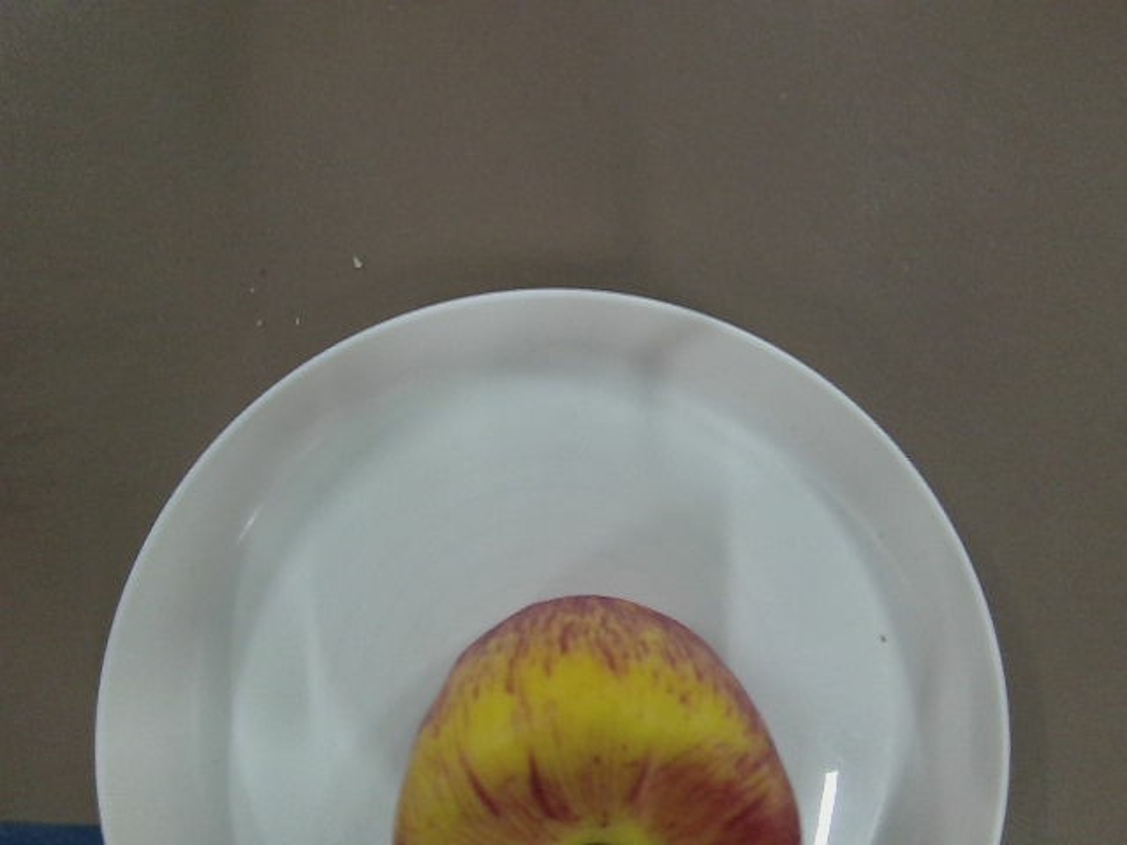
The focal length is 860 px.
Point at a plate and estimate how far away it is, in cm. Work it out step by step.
Pixel: (527, 440)
Edge pixels: (134, 567), (971, 567)
Size in the image = 971 − 134 = 837 px
Physical size ≈ 16.7 cm
Distance = focal length × physical size ÷ size in the image = 860 × 16.7 ÷ 837 = 17.2 cm
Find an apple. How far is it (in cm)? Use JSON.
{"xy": [599, 738], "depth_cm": 12.6}
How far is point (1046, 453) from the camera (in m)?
0.190
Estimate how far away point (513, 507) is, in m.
0.178
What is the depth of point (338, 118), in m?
0.194
